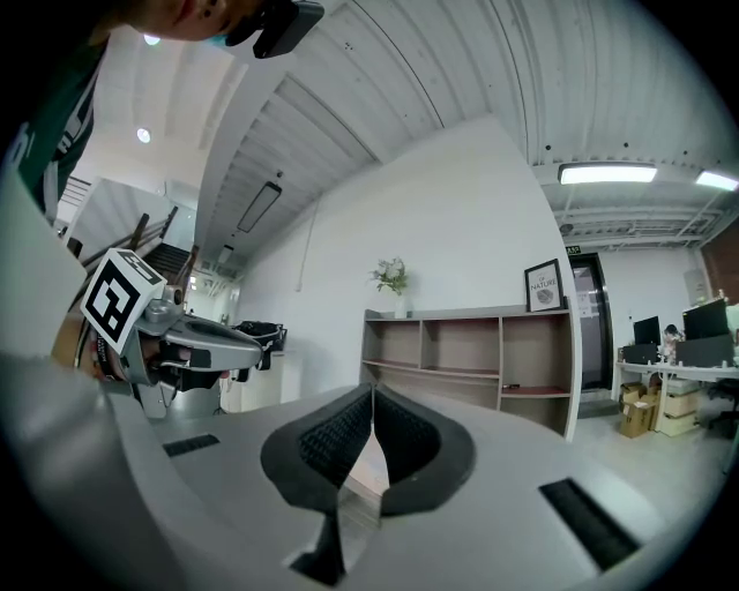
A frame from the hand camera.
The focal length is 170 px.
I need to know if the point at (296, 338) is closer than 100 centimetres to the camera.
nope
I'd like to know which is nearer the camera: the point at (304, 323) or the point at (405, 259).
the point at (405, 259)
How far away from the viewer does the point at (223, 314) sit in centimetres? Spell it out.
four hundred twenty-five centimetres
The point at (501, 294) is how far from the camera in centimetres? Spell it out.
sixty-eight centimetres
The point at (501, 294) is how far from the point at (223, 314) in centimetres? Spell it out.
six hundred twenty centimetres
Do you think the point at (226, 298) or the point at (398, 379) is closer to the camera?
the point at (398, 379)
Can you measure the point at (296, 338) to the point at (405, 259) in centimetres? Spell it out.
one hundred twenty-one centimetres
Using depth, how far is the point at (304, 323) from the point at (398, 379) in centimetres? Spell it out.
one hundred one centimetres
